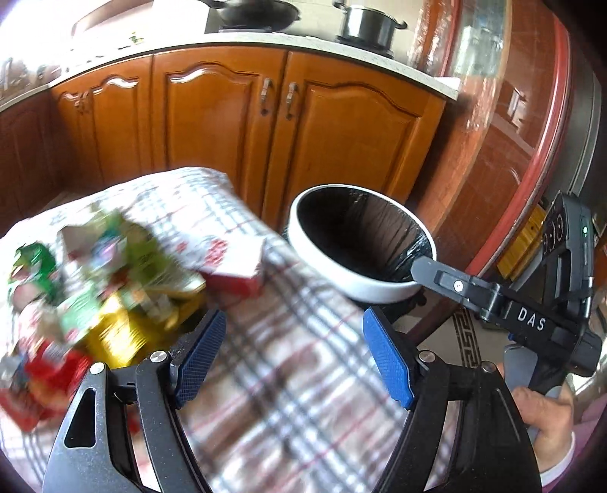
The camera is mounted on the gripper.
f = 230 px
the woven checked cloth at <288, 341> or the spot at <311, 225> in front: the woven checked cloth at <288, 341>
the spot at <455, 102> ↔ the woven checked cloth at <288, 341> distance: 810 mm
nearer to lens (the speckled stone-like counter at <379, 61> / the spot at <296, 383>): the spot at <296, 383>
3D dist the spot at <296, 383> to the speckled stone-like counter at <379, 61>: 653 mm
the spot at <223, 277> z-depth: 186 mm
